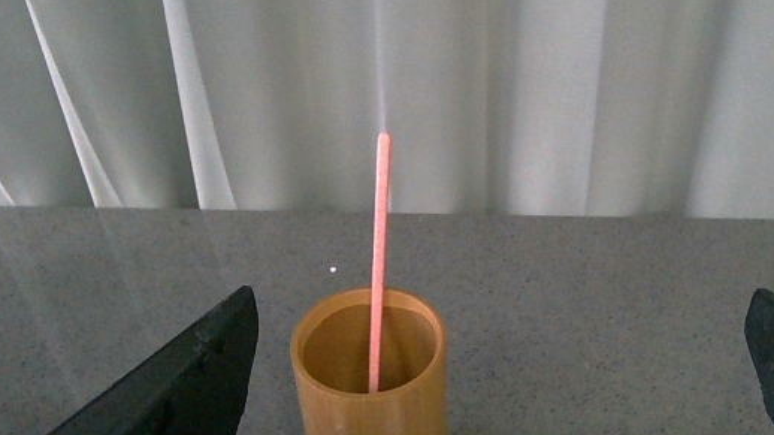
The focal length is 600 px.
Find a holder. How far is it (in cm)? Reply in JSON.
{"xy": [371, 408], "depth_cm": 28.2}
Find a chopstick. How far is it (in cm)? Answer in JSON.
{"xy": [377, 253], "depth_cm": 33.6}
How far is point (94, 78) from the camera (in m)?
0.576
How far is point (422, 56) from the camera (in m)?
0.551
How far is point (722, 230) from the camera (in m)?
0.608
